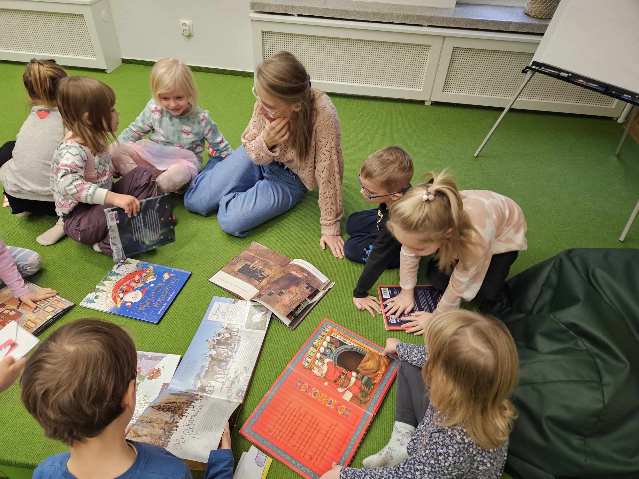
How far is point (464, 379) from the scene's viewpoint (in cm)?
91

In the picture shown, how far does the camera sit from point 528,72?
8.03 feet

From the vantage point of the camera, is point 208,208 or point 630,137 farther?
point 630,137

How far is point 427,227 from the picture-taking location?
1239 millimetres

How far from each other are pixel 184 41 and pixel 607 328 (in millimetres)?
3513

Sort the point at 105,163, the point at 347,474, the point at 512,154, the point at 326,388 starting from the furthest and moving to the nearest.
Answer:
the point at 512,154
the point at 105,163
the point at 326,388
the point at 347,474

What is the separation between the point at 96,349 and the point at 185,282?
955mm

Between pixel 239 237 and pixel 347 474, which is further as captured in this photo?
pixel 239 237

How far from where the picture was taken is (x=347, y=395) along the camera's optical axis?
138 cm

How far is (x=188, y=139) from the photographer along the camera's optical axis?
217 cm

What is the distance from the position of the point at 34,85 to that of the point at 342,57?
6.88 feet

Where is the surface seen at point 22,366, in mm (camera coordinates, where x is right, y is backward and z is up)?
(-806, -1102, -346)

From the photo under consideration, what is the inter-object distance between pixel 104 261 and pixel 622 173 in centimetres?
311

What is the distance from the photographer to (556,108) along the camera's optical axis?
315 cm

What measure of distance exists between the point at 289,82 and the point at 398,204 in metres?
0.67

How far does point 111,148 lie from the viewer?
196cm

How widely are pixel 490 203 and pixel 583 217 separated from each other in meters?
1.25

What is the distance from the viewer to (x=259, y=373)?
1448mm

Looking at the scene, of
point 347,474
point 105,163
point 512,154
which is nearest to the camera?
point 347,474

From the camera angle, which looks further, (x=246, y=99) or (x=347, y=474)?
(x=246, y=99)

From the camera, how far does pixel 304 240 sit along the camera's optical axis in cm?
202

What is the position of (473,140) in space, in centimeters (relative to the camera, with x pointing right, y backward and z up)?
(110, -288, 70)

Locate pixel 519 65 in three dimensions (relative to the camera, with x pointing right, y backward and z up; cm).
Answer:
(148, -300, 128)
